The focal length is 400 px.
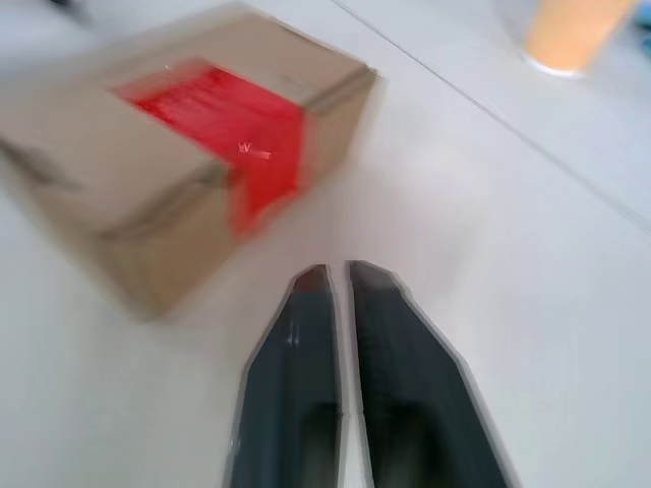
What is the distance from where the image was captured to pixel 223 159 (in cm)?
14.6

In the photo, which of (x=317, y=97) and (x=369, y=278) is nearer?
(x=369, y=278)

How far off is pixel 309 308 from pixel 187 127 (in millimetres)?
110

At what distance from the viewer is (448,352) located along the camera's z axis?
0.066 meters

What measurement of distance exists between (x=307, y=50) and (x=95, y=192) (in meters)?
0.128

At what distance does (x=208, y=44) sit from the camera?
0.645 feet

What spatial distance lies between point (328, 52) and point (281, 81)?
0.039m

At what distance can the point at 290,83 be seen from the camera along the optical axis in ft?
0.597

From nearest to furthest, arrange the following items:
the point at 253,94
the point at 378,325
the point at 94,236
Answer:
the point at 378,325, the point at 94,236, the point at 253,94

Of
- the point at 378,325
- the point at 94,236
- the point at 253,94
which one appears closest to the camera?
the point at 378,325

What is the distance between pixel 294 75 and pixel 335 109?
24mm

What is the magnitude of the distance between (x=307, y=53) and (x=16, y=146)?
5.18 inches

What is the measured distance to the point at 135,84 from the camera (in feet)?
0.552

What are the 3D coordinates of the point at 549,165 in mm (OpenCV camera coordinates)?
(166, -51, 283)

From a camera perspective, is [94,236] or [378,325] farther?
[94,236]

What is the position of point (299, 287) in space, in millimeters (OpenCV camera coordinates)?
(-3, 10, 80)

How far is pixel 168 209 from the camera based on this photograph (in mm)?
132

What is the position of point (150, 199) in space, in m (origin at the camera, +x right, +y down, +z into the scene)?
(-0.053, -0.012, 0.129)

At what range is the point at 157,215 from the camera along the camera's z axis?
0.129 m

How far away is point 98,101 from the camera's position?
0.158 meters

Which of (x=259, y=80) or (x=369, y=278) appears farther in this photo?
(x=259, y=80)

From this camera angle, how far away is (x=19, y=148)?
0.136 m

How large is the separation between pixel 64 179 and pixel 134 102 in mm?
47
